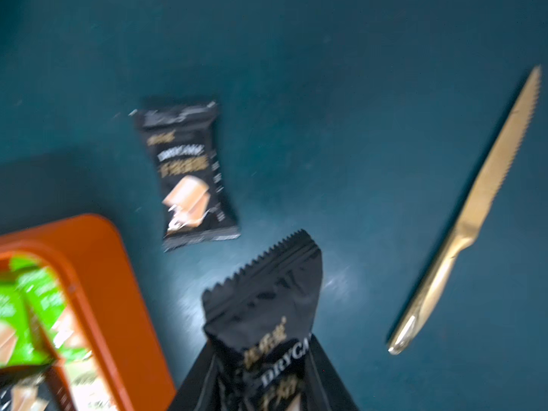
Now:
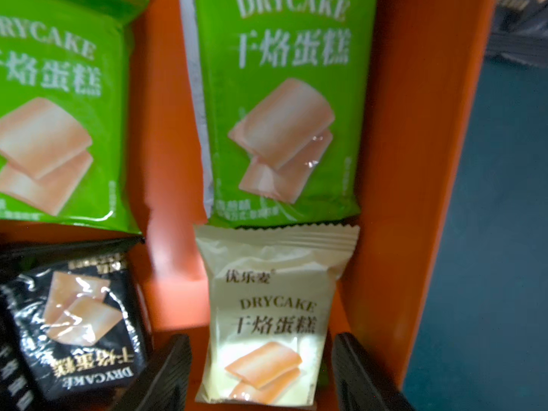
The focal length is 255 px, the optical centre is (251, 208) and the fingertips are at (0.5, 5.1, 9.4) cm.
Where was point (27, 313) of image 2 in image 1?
[3, 408]
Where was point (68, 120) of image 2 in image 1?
[5, 326]
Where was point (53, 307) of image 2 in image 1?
[15, 404]
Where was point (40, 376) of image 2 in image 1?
out of view
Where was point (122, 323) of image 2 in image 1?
[46, 408]
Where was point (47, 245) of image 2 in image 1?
[11, 372]
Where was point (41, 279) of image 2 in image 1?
[7, 391]
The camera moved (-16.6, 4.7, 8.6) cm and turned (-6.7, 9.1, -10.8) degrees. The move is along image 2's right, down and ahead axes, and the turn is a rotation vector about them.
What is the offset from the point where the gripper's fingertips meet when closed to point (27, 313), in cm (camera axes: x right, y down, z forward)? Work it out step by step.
In image 1: (3, 408)
Lens distortion: small
Without the rotation = (3, 408) rotated by (6.7, -9.1, 10.8) degrees = (-102, 340)
Disparity in x = -102 - 27 = -129 px
Pixels from centre = -102 - 251 = -353 px
Depth = (focal length · move right - pixels from centre · move ahead) / disparity = (255 · (-16.6) - (-353) · 8.6) / (-129) = (-4233 - (-3035.8)) / (-129) = -1197.2 / (-129) = 9.3 cm
Right of the camera ≈ -8.2 cm
Down from the camera ≈ 3.6 cm
Offset = (right, down, depth) - fingertips = (-8.2, 3.6, 9.3) - (0.5, 5.1, 9.4) = (-8.7, -1.5, -0.1) cm
Is that point where the fingertips would close? no
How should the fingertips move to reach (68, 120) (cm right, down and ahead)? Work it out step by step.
In image 1: (5, 326)
Lens distortion: small
Without the rotation = (5, 326) rotated by (6.7, -9.1, 10.8) degrees = (-94, 252)
Disparity in x = -94 - 68 = -162 px
Pixels from centre = -94 - 251 = -345 px
Depth = (focal length · move right - pixels from centre · move ahead) / disparity = (255 · (-16.6) - (-345) · 8.6) / (-162) = (-4233 - (-2967)) / (-162) = -1266 / (-162) = 7.8 cm
Right of the camera ≈ -5.6 cm
Down from the camera ≈ -2.5 cm
Offset = (right, down, depth) - fingertips = (-5.6, -2.5, 7.8) - (0.5, 5.1, 9.4) = (-6.1, -7.6, -1.6) cm
Is that point where the fingertips would close? no
